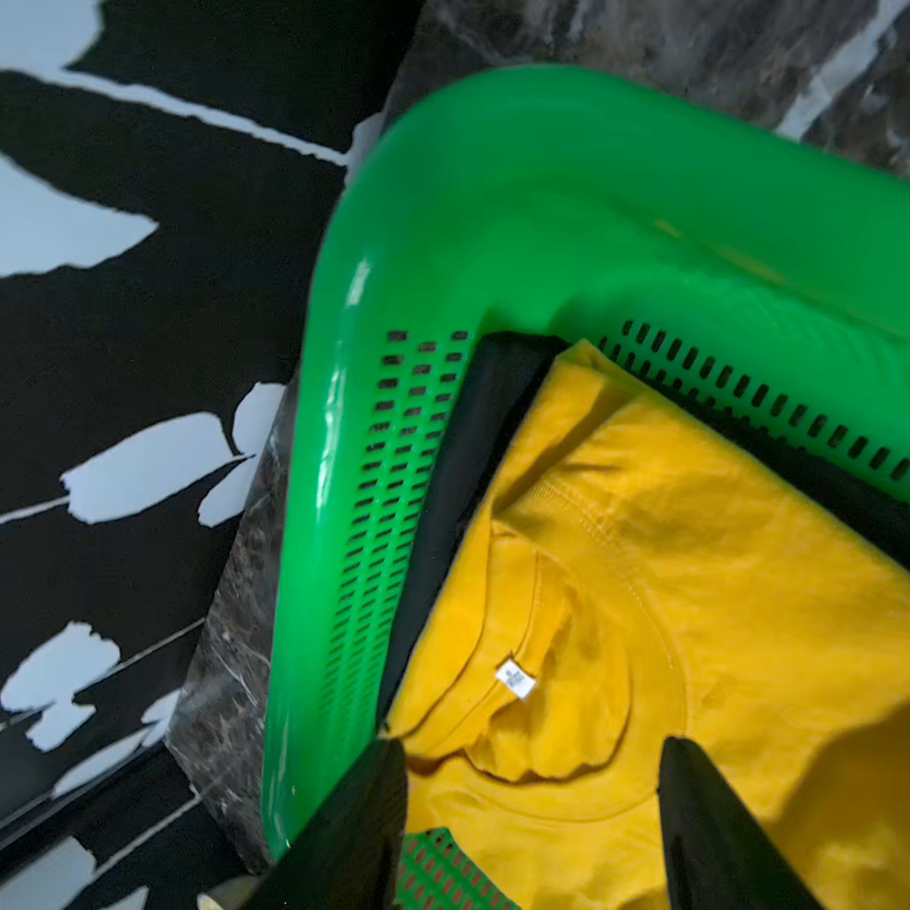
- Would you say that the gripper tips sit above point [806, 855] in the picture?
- Yes.
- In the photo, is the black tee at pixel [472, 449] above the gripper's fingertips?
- Yes.
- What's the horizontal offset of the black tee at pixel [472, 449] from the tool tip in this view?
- Roughly 2.0 cm to the left.
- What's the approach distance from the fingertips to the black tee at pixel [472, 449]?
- Estimated 10.2 cm.
